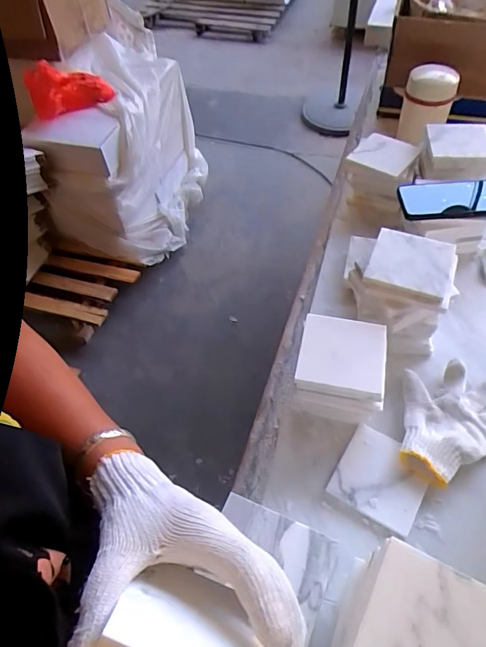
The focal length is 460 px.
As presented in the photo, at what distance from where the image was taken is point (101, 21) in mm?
1754

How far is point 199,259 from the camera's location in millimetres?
2043

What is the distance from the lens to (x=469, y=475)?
56.9 centimetres

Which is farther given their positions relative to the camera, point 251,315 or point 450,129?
point 251,315

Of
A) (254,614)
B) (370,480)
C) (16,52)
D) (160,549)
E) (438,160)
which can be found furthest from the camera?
(16,52)

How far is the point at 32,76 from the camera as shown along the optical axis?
152.2cm

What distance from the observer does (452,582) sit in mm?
300

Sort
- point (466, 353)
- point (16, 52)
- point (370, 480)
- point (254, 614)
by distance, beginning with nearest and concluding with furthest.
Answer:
point (254, 614) < point (370, 480) < point (466, 353) < point (16, 52)

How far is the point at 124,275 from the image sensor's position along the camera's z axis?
1810mm

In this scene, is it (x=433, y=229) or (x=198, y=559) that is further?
(x=433, y=229)

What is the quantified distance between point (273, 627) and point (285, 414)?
0.385m

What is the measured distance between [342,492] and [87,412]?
32.2cm

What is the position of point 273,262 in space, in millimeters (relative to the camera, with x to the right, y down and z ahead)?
(135, -267, 2035)

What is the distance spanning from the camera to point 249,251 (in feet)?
6.905

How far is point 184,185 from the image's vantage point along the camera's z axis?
2.078 m

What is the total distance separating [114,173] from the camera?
1653mm

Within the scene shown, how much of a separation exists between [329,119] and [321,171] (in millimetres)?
395

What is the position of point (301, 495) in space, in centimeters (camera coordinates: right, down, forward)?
(7.1, 20.9, 56.2)

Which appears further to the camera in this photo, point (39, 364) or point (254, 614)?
point (39, 364)

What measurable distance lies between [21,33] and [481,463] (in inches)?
71.56

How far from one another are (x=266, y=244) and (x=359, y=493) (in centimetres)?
164.3

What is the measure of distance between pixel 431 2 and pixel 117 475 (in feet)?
3.771

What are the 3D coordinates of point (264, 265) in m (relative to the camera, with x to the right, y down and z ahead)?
(0.094, -0.259, 2.056)
